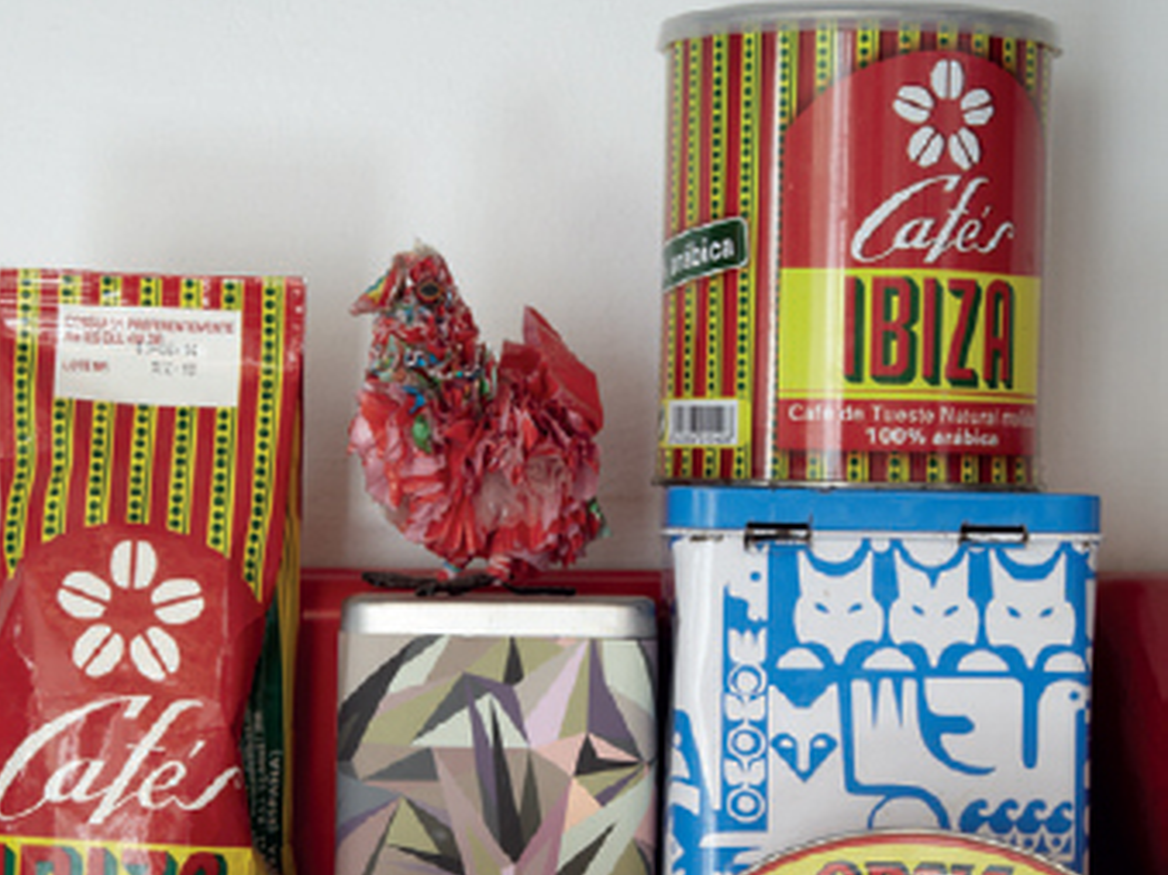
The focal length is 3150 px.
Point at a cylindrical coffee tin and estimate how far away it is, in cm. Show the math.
Position in the image: (852, 246)
Opposite edges: (842, 480), (866, 5)
Size in the image = sqrt((866 - 842)^2 + (480 - 5)^2) = 476 px
Actual size: about 11.4 cm
Distance from the camera = focal length * actual size / size in the image = 3150 * 11.4 / 476 = 75.4 cm
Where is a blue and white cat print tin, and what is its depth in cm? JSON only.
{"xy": [859, 721], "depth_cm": 75.0}
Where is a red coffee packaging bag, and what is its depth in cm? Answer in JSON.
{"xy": [132, 732], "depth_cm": 76.9}
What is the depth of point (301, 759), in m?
0.82
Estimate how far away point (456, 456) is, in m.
0.77
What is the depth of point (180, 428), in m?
0.79
